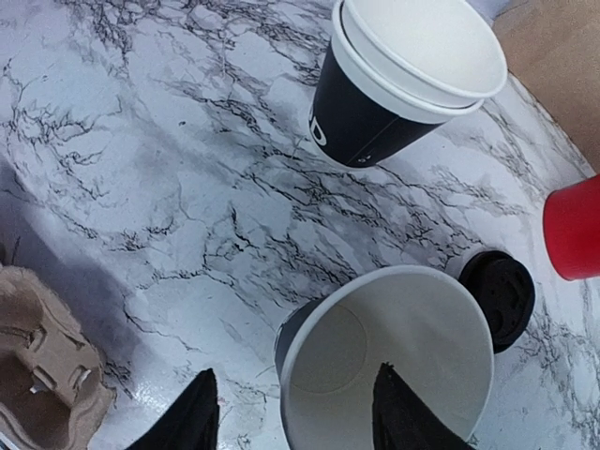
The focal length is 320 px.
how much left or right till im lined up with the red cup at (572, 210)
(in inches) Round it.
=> right 11 inches
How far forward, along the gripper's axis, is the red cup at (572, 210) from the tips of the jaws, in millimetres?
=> around 154 millimetres
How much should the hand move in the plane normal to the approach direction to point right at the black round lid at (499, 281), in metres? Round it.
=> right 0.17 metres, down 0.05 metres
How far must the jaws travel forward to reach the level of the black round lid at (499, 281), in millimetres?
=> around 116 millimetres
